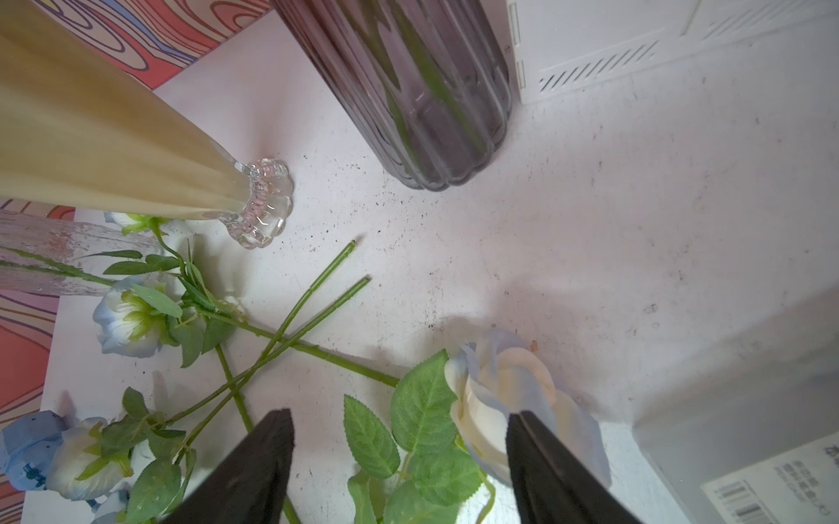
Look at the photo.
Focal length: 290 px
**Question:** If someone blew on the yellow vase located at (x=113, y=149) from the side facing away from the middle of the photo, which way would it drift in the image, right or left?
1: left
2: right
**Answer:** 2

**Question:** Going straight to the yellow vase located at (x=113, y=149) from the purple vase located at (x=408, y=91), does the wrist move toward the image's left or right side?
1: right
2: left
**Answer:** 2

